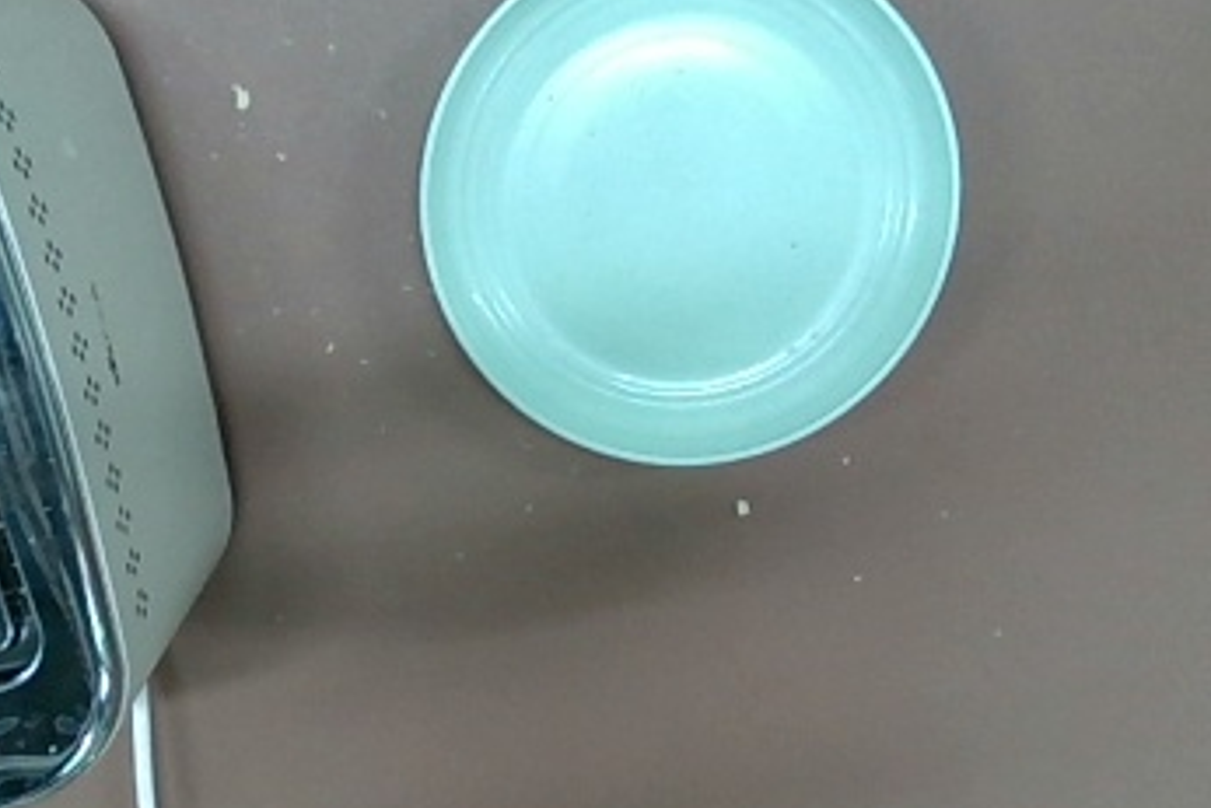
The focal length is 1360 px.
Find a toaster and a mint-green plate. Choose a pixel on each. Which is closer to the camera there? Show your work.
Toaster: pixel (75, 327), depth ≈ 38.3 cm
Mint-green plate: pixel (687, 190), depth ≈ 51.8 cm
Depths: 38.3 < 51.8
Closer to the camera: toaster
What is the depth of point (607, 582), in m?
0.564
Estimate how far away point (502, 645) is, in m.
0.571
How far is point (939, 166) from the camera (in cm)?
50.3
